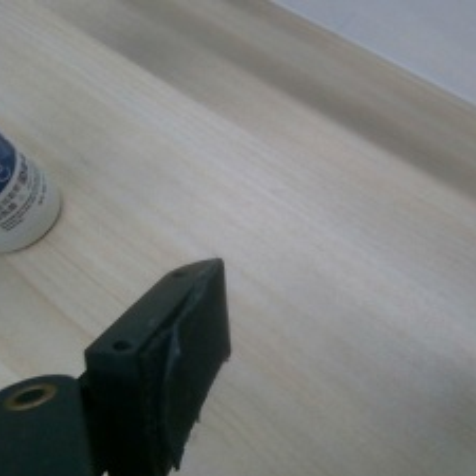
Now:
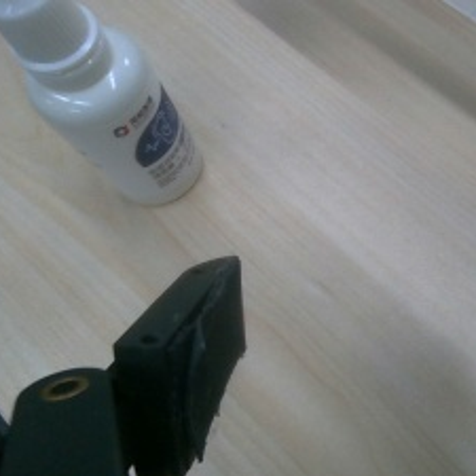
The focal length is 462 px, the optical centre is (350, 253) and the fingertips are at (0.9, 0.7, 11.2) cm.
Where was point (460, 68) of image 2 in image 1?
[328, 81]
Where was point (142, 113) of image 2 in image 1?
out of view
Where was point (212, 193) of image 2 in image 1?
[73, 232]
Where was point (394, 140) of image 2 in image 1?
[265, 157]
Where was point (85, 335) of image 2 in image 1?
out of view
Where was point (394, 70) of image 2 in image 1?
[262, 90]
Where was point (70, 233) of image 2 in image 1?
out of view
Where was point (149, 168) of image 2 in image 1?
out of view
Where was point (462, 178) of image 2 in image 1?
[336, 187]
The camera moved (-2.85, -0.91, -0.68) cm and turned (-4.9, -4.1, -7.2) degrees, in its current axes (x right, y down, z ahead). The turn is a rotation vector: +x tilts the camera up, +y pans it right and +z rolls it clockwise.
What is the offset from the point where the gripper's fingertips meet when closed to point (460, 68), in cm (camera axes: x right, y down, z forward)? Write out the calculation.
In image 1: (328, 81)
Lens distortion: small
Corrected for the turn = (328, 81) rotated by (4.9, 4.1, 7.2) degrees = (386, 35)
Shift in x = 386 - 460 = -74 px
Pixels from centre = 386 - 350 = 36 px
Depth = (focal length · move right - pixels from centre · move ahead) / shift = (462 · (-2.85) - 36 · (-0.68)) / (-74) = (-1316.7 - (-24.48)) / (-74) = -1292.22 / (-74) = 17.5 cm
Right of the camera = (x - centre x) · depth / focal length = (460 - 350) · 17.5 / 462 = 4.2 cm
Down from the camera = (y - centre y) · depth / focal length = (68 - 253) · 17.5 / 462 = -7.0 cm
From the fingertips = (right, down, depth) - fingertips = (4.2, -7.0, 17.5) - (0.9, 0.7, 11.2) = (3.3, -7.7, 6.3) cm
Would closing now pinch that exact spot? no
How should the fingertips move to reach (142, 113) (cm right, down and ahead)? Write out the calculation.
In image 1: out of view, so can't triangulate
Estimated depth ≈ 12.0 cm
Right of the camera = (x - centre x) · depth / focal length = (142 - 350) · 12.0 / 462 = -5.4 cm
Down from the camera = (y - centre y) · depth / focal length = (113 - 253) · 12.0 / 462 = -3.6 cm
From the fingertips = (right, down, depth) - fingertips = (-5.4, -3.6, 12.0) - (0.9, 0.7, 11.2) = (-6.3, -4.3, 0.8) cm
Would closing now pinch that exact spot? no
